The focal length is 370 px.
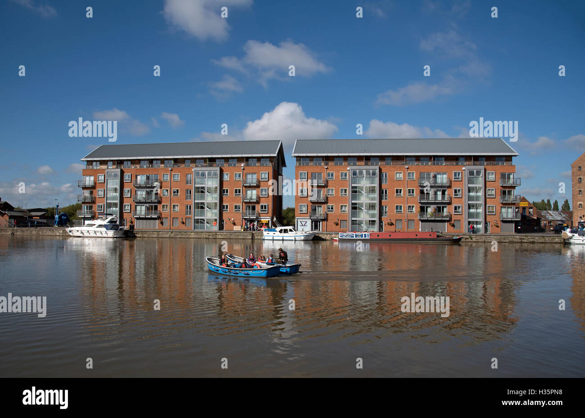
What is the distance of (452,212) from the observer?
77.0 metres

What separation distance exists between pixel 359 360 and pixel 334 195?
67.1 meters

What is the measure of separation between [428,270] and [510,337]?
56.2 ft

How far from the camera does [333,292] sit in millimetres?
22406

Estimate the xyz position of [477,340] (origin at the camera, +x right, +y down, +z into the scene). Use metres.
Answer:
(7.19, 5.13, 14.33)

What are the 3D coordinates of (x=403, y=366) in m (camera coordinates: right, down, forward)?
(3.62, 5.13, 11.98)

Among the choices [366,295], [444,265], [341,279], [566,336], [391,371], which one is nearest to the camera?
[391,371]

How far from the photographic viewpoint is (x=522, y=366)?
1212 cm

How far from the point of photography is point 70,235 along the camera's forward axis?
79188 mm

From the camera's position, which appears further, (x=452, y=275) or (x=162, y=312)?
(x=452, y=275)

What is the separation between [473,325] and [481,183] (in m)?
68.1

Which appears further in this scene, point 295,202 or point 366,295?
point 295,202

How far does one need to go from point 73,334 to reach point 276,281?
13.8m

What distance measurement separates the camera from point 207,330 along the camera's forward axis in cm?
1516

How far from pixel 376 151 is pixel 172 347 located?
70668 mm

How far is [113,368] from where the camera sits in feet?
38.1

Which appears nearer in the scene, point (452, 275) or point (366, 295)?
point (366, 295)

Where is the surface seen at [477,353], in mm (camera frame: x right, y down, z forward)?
(6553, 5124, 13055)

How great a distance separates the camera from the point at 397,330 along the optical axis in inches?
605

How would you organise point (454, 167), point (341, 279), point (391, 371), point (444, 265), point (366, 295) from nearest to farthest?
1. point (391, 371)
2. point (366, 295)
3. point (341, 279)
4. point (444, 265)
5. point (454, 167)

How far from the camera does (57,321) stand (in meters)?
16.1

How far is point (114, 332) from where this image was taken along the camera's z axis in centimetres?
1476

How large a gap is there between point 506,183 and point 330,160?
3627 centimetres
